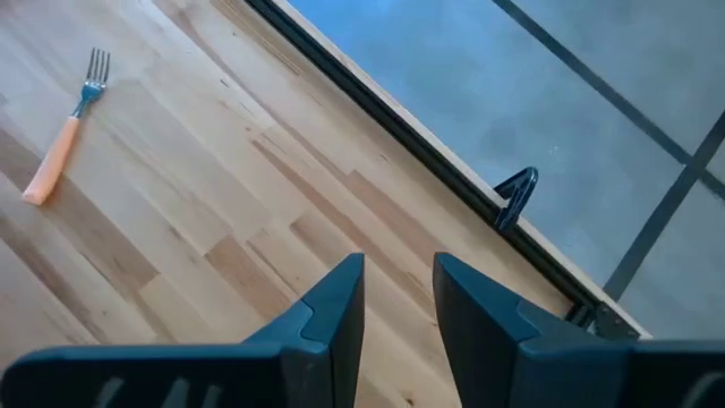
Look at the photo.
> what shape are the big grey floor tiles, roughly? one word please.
square
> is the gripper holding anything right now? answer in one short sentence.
no, the gripper's jaws are open and there's nothing between them.
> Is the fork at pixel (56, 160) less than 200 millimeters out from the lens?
No.
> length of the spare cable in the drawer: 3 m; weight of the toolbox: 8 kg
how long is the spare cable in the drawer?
it's 3 m long
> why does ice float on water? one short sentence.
ice floats because it's less dense than liquid water.
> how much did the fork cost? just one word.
unknown
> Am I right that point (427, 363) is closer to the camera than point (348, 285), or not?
No.
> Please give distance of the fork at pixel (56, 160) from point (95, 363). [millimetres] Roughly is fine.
I get 522 millimeters.
